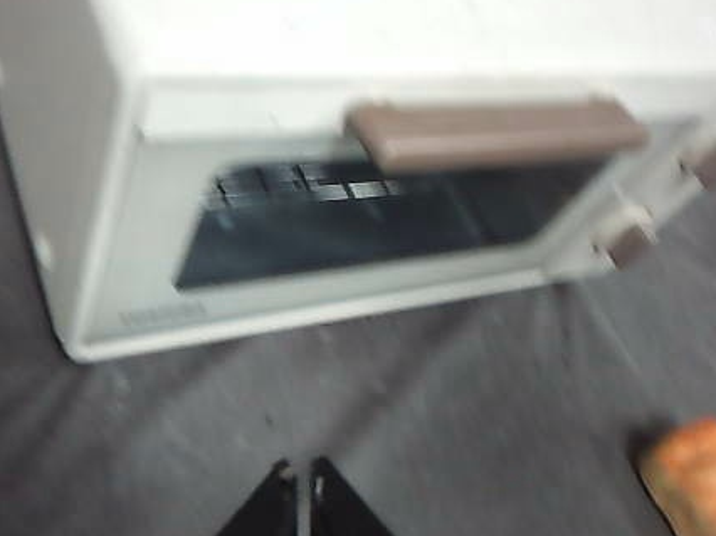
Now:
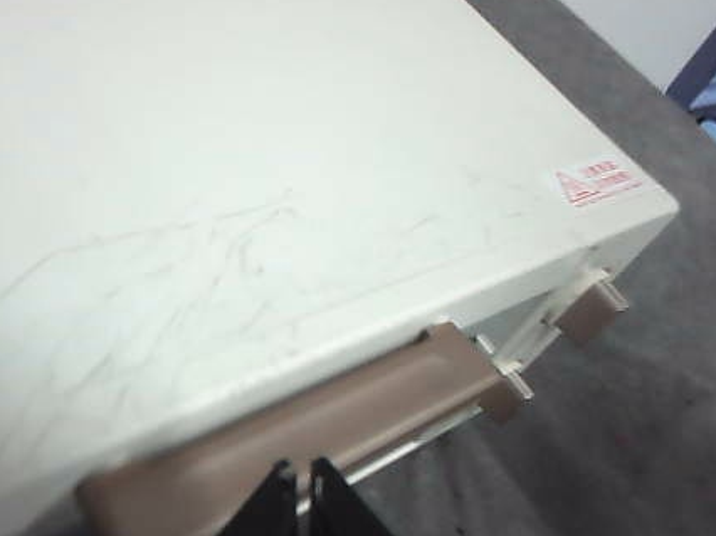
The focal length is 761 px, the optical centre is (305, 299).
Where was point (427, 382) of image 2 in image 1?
[591, 121]
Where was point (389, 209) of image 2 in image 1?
[578, 3]
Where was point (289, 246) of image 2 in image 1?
[502, 5]
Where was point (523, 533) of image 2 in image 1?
[620, 377]
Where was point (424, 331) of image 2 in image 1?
[593, 97]
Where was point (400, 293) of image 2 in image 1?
[582, 53]
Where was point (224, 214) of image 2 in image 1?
out of view
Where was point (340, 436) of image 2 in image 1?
[524, 131]
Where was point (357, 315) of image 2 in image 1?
[548, 56]
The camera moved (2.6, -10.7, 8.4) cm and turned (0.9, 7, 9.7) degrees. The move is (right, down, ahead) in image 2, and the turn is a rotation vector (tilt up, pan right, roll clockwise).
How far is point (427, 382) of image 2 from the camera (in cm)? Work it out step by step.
In image 1: (591, 121)
Lens distortion: small
With the camera's turn undone = (591, 121) rotated by (-0.9, -7, -9.7) degrees = (457, 103)
Shift in y = 103 - 382 = -279 px
Pixels from centre = 103 - 299 = -196 px
Depth = (focal length · move down - pixels from centre · move ahead) / shift = (761 · (-10.7) - (-196) · 8.4) / (-279) = (-8142.7 - (-1646.4)) / (-279) = -6496.3 / (-279) = 23.3 cm
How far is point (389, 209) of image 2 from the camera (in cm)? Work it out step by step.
In image 1: (578, 3)
Lens distortion: small
With the camera's turn undone = (578, 3) rotated by (-0.9, -7, -9.7) degrees = (426, -7)
Shift in y = -7 - 209 = -216 px
Pixels from centre = -7 - 299 = -306 px
Depth = (focal length · move down - pixels from centre · move ahead) / shift = (761 · (-10.7) - (-306) · 8.4) / (-216) = (-8142.7 - (-2570.4)) / (-216) = -5572.3 / (-216) = 25.8 cm
